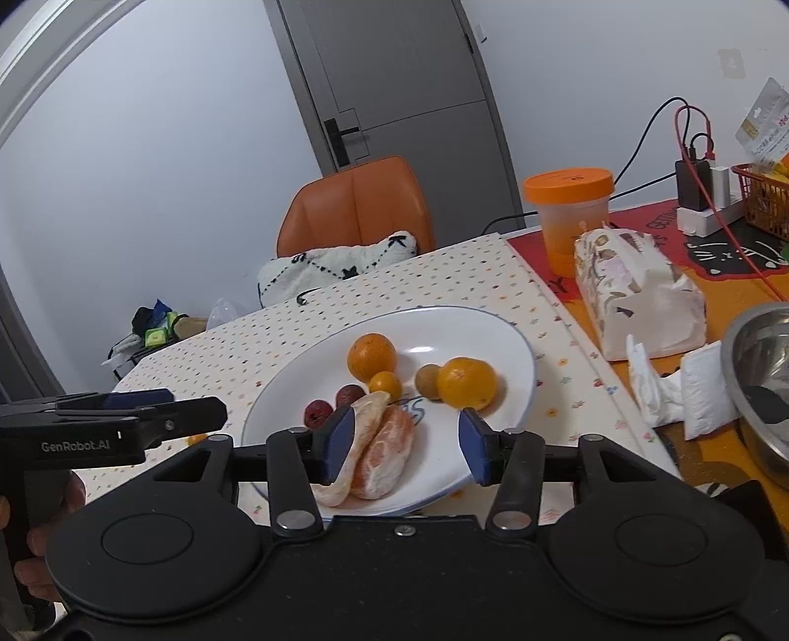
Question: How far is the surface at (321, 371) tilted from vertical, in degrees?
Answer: 46

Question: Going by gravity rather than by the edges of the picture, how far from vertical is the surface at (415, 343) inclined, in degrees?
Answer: 49

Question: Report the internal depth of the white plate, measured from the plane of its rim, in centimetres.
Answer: 3.3

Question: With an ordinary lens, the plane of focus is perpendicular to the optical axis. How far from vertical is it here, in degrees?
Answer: 25

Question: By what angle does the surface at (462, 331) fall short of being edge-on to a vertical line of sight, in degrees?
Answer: 44

